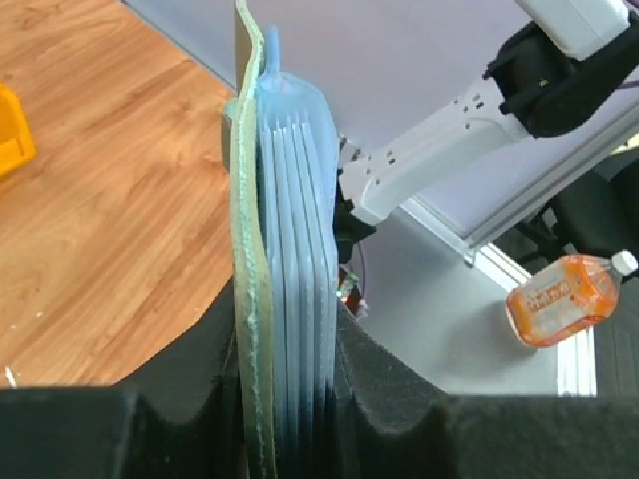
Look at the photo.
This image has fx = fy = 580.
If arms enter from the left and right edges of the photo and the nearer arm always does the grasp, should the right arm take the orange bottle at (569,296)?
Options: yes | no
yes
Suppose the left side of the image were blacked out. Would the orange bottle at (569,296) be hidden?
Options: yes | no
no
